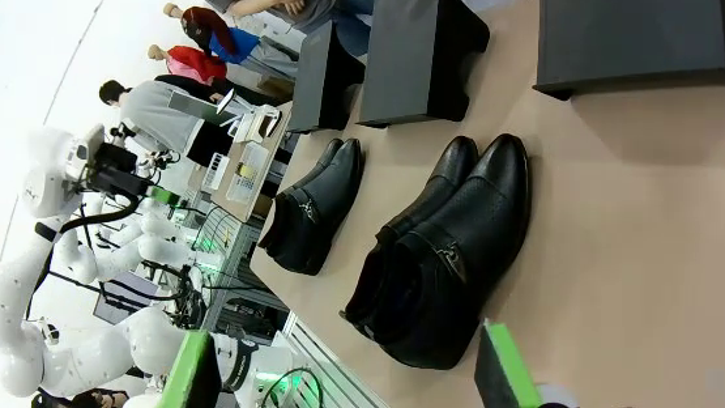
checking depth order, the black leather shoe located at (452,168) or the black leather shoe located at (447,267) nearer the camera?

The black leather shoe located at (447,267).

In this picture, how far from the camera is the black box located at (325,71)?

995 mm.

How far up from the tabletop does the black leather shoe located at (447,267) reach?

93 mm.

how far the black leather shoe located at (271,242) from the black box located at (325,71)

389 mm.

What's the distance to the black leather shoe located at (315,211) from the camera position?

849 mm.

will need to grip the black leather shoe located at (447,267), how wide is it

103 mm.

